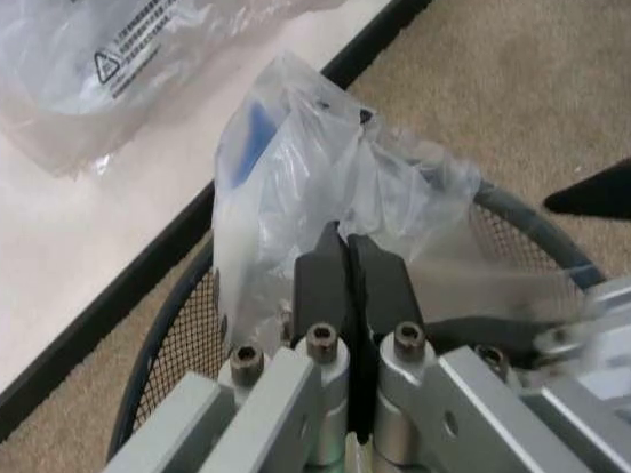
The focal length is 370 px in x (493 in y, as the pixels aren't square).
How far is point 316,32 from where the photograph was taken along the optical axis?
1.607ft

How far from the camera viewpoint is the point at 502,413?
0.215ft

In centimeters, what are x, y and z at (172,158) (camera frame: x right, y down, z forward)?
(-16.9, -7.0, 43.8)

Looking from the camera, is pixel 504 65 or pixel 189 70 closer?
pixel 189 70

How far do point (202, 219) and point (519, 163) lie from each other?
0.420 m

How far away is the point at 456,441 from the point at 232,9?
1.094ft

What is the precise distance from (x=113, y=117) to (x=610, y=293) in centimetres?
34.0

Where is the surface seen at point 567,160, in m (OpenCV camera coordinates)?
(0.311, -0.070, 0.460)

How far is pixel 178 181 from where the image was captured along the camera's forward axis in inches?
18.13

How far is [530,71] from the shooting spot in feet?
1.705

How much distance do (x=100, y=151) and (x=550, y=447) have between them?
352 millimetres

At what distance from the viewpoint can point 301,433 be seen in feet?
0.247

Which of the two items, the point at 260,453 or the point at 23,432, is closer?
the point at 260,453

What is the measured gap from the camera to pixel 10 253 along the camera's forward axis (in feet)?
1.217

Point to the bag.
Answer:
[312,174]

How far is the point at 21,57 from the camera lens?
25.9 centimetres

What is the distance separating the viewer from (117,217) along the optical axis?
43.0 centimetres

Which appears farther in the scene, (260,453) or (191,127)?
(191,127)
